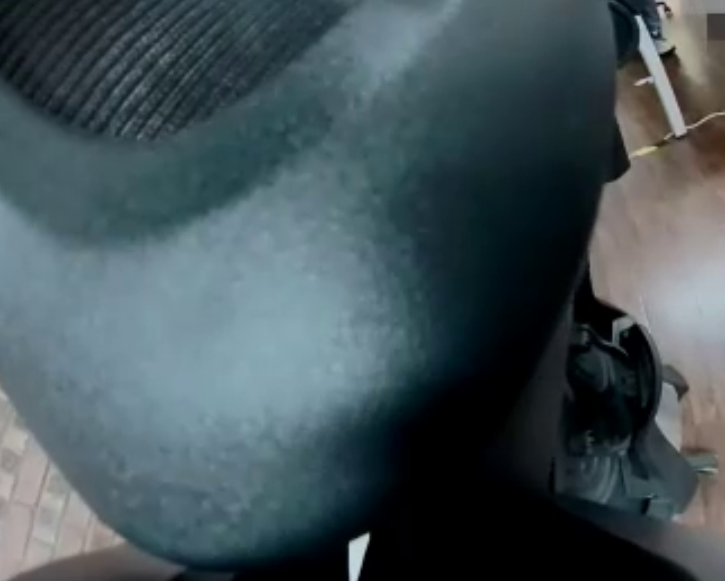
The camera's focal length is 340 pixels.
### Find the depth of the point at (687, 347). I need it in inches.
27.9

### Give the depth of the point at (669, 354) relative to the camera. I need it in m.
0.746

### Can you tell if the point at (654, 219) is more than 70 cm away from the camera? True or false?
True

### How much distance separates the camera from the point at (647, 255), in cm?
95.5

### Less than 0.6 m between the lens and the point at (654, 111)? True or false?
False

